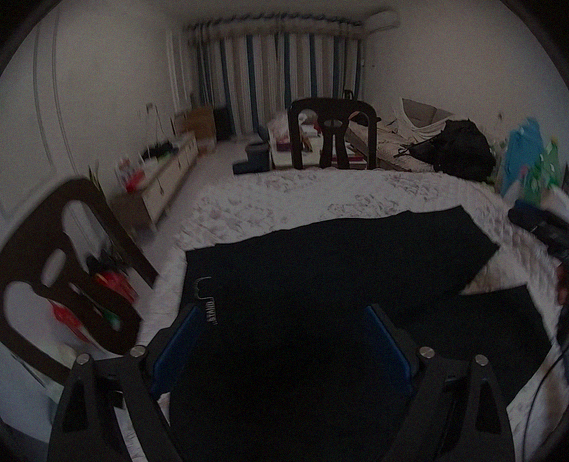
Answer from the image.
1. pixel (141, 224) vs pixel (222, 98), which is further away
Checking pixel (141, 224) against pixel (222, 98), the farther from the camera turns out to be pixel (222, 98).
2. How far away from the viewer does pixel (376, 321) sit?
Pixel (376, 321) appears at a camera distance of 9.5 centimetres.
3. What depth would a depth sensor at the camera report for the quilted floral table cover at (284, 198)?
Seen from the camera, the quilted floral table cover at (284, 198) lies at a depth of 43.9 centimetres.
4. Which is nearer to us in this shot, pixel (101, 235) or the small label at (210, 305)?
Weighing pixel (101, 235) against the small label at (210, 305) for camera distance, the nearer is the small label at (210, 305).
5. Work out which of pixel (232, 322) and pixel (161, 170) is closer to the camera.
When pixel (232, 322) and pixel (161, 170) are compared by distance to the camera, the closer is pixel (232, 322).
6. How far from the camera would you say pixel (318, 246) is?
The z-distance from the camera to pixel (318, 246) is 31.2 centimetres.
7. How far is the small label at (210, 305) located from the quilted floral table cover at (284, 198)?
The segment joining the small label at (210, 305) and the quilted floral table cover at (284, 198) has a length of 27.1 centimetres.
